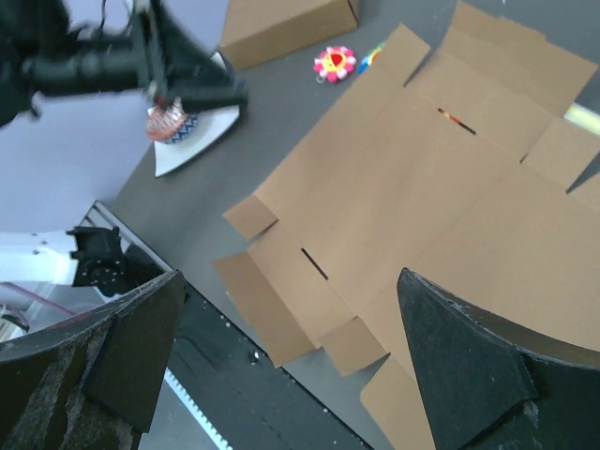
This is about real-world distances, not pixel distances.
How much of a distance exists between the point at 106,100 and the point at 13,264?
1.402ft

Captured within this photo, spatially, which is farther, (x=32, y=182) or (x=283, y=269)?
(x=32, y=182)

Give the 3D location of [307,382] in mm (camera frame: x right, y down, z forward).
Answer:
(9, 187, 445)

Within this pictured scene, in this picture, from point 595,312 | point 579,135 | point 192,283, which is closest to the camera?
point 595,312

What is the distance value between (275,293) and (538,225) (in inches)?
12.85

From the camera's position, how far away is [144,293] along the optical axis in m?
0.11

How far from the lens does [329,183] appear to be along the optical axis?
533 millimetres

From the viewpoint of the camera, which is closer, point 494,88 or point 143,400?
point 143,400

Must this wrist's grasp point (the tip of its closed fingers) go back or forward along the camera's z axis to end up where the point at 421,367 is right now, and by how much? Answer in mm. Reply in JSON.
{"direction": "back", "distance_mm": 26}

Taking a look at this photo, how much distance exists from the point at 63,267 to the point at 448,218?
1.656 feet

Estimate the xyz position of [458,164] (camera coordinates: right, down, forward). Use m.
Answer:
(0.196, -0.079, 0.451)

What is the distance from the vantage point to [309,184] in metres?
0.55

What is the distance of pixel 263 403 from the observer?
45.7cm

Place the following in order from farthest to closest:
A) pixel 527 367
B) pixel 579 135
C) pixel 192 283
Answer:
pixel 192 283
pixel 579 135
pixel 527 367

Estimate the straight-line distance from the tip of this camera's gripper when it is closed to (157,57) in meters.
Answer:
0.28

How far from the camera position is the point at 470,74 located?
18.65 inches

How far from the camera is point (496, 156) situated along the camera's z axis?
17.05 inches

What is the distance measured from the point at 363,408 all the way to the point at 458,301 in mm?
345

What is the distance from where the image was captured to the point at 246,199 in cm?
55.6

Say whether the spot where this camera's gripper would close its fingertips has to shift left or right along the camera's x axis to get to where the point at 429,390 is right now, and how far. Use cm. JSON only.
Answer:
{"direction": "right", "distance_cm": 4.5}

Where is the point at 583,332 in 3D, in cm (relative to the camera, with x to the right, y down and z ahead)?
(26.3, 9.6, 33.6)

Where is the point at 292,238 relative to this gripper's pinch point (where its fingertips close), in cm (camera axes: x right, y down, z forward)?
(-0.6, -0.5, 38.0)

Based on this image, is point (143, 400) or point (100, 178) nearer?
point (143, 400)

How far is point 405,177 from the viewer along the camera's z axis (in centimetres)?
47.9

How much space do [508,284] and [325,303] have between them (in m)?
0.21

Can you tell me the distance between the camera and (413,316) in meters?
0.13

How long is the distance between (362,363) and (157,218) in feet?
1.56
